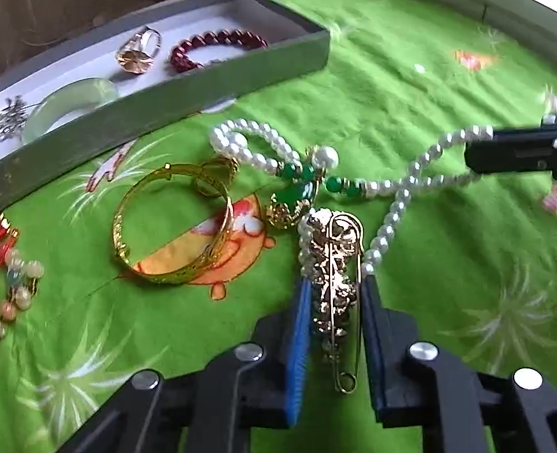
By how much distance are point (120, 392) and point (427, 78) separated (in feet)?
0.876

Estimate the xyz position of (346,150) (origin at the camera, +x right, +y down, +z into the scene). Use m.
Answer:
(0.037, -0.042, 0.181)

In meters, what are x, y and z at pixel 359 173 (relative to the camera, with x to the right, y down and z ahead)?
(0.042, -0.027, 0.171)

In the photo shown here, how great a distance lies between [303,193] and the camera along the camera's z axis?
0.154 meters

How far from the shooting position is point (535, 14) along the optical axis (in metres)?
0.264

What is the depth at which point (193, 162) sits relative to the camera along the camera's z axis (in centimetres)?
18.1

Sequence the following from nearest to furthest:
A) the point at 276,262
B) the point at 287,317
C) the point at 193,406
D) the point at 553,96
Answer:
the point at 193,406 → the point at 287,317 → the point at 276,262 → the point at 553,96

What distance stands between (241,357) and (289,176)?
0.323ft

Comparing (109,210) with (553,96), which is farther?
(553,96)

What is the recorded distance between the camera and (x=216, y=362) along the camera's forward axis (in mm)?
76

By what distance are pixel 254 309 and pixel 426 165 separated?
11.0 centimetres

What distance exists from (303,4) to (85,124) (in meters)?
0.288

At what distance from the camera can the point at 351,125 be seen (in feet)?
0.632

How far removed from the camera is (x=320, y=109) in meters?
0.204

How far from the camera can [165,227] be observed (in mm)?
156

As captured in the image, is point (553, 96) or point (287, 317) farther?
point (553, 96)

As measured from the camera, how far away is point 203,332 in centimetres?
12.7

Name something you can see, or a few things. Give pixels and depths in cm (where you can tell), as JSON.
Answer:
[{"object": "safety pin", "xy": [338, 283], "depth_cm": 12.3}, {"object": "gold bangle", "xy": [172, 222]}, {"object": "jade pendant", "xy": [291, 199], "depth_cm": 15.4}, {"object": "dark red bead bracelet", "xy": [216, 49]}, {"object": "silver brooch", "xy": [11, 119]}, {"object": "white pearl necklace", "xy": [410, 183]}]
